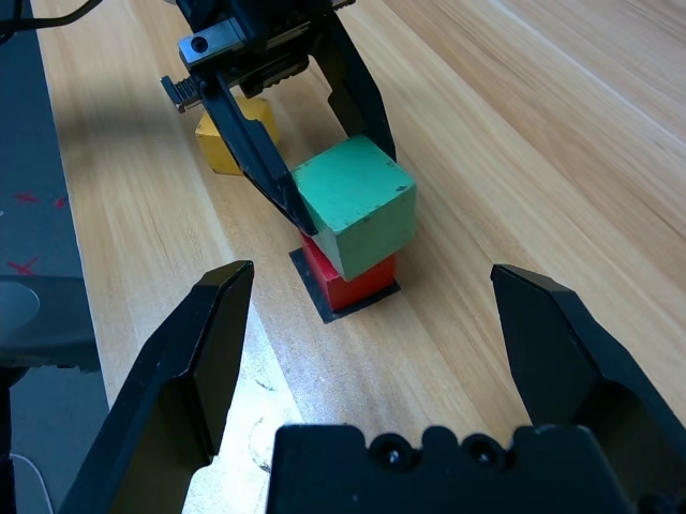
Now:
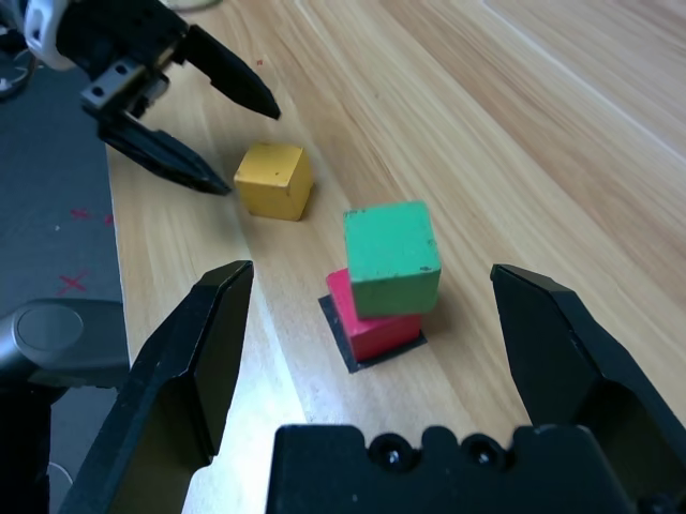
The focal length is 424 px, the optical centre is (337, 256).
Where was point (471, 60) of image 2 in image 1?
[433, 15]
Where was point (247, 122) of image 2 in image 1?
hidden
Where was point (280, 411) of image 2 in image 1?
[254, 366]
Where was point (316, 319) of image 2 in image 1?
[287, 273]
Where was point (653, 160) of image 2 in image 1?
[609, 109]
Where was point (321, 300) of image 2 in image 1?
[291, 254]
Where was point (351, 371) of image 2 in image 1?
[325, 321]
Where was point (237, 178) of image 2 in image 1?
[198, 132]
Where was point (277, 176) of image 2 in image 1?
hidden
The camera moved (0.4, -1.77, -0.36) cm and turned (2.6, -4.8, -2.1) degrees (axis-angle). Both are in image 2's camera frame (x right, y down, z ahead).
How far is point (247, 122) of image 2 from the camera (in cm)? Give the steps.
Same point in image 1: hidden, so can't triangulate
Depth ≈ 37.1 cm
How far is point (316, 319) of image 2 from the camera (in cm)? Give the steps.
Same point in image 1: (287, 273)
Lens distortion: small
Corrected for the turn = (287, 273) rotated by (-2.6, 4.8, 2.1) degrees = (322, 291)
Parallax in y = 291 − 319 = -28 px
Pixels from centre = 291 − 256 = 35 px
Depth = (focal length × move down − pixels from centre × move ahead) / parallax = (424 × (-1.77) − 35 × (-0.36)) / (-28) = (-750.48 − (-12.6)) / (-28) = -737.88 / (-28) = 26.4 cm
